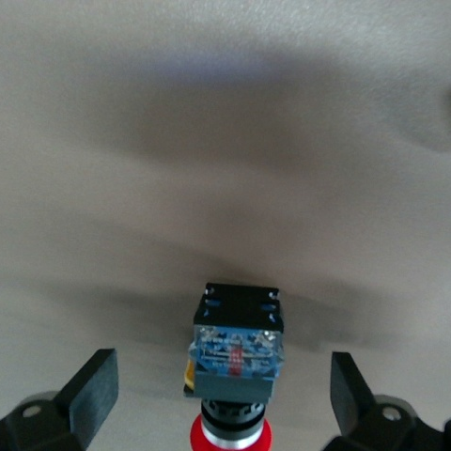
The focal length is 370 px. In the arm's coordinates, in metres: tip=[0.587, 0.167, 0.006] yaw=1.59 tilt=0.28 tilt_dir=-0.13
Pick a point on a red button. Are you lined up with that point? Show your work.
Red button: pixel (232, 368)
Going straight down, the gripper lands at: (227, 359)
Offset right in the image ≈ 0.004 m
Offset up in the image ≈ 0.013 m, ignoring height (the point only appears below the landing spot because of the viewpoint)
Image right, in the arm's axes = (cos(yaw), sin(yaw)) = (cos(1.59), sin(1.59)) = (-0.019, 1.000)
Image up, in the arm's axes = (-sin(yaw), cos(yaw)) = (-1.000, -0.019)
Move = offset right × image right + offset up × image up = 0.004 × (-0.019, 1.000) + 0.013 × (-1.000, -0.019) = (-0.013, 0.004) m
Goal = tip + move = (0.587, 0.167) + (-0.013, 0.004) = (0.574, 0.171) m
Length of the move = √((-0.013)² + 0.004²) = 0.014 m
Lined up (within 0.02 m)? 0.014 < 0.02, so yes
